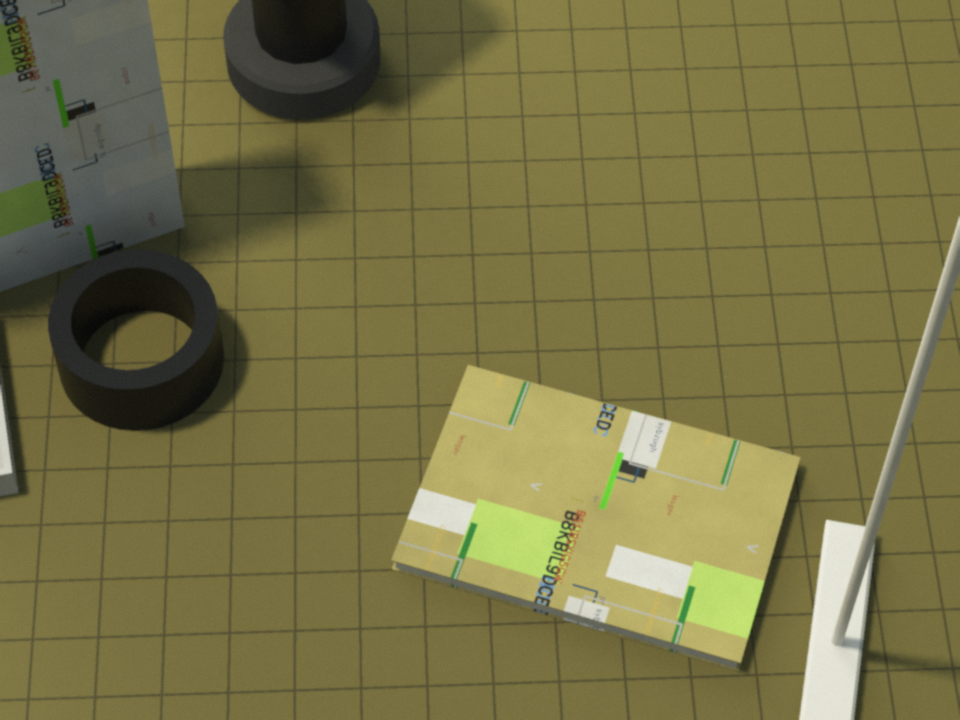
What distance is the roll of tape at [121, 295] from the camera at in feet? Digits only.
4.8
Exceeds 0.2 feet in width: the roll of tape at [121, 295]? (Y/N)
Y
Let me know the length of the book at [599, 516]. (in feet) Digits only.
0.7
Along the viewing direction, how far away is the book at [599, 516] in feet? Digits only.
4.6
